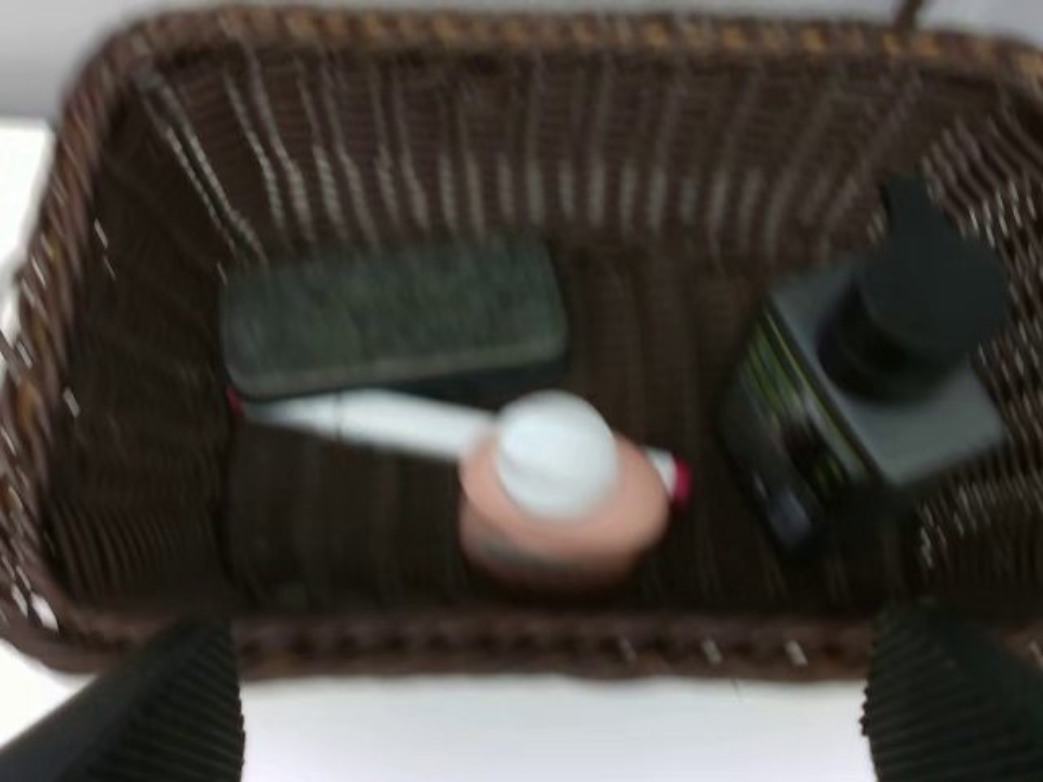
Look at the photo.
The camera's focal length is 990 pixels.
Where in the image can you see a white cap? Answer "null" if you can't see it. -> 558,491
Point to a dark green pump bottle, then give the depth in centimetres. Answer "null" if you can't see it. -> 864,383, 26.5cm
